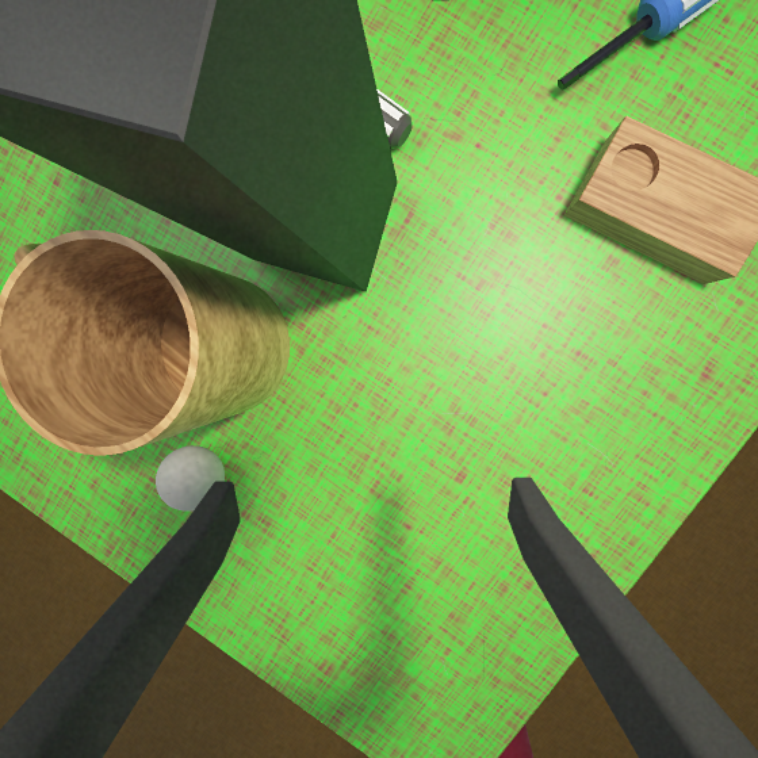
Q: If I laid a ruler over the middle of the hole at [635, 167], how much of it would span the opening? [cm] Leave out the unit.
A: 2
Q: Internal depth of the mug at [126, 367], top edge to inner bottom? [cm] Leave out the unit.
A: 11
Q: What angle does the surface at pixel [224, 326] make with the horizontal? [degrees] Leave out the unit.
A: 90
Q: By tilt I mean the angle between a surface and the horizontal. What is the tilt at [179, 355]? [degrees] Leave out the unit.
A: 0
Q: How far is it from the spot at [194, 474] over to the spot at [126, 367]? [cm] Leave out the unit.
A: 7
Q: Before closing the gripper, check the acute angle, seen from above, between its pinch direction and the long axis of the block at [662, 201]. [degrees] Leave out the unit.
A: 29
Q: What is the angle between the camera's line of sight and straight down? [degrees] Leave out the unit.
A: 8
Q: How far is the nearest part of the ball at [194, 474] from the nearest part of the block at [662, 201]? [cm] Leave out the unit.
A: 25
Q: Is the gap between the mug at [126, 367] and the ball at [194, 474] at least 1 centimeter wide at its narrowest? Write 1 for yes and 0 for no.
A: 1
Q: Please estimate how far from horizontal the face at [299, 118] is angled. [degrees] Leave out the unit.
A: 90
